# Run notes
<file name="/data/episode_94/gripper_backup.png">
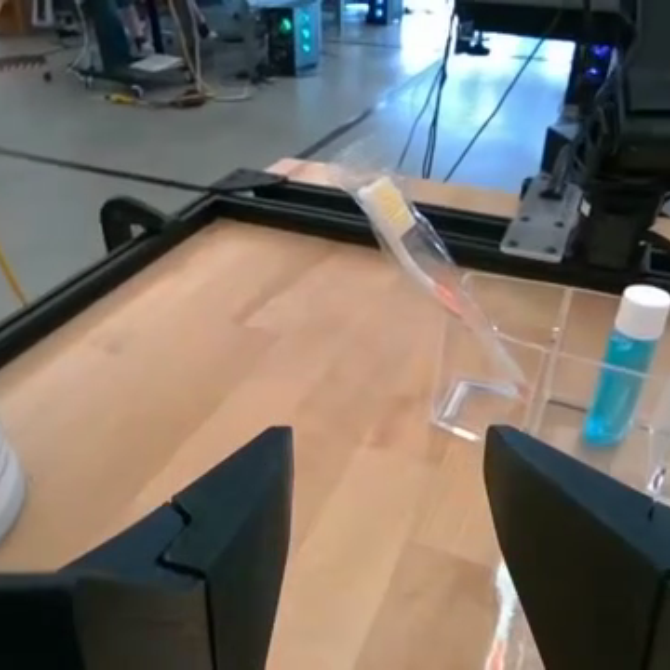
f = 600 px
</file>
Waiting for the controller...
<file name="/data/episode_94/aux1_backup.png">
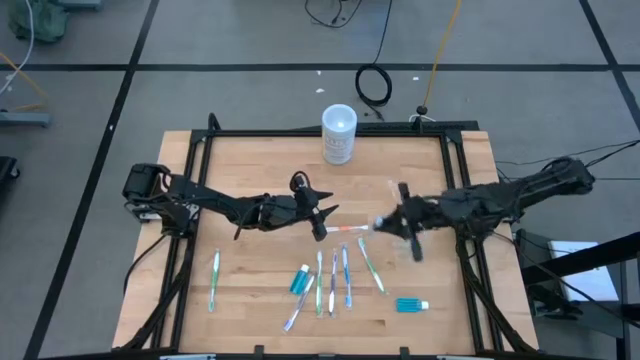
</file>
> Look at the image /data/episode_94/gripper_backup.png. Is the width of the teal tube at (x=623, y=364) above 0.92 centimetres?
yes
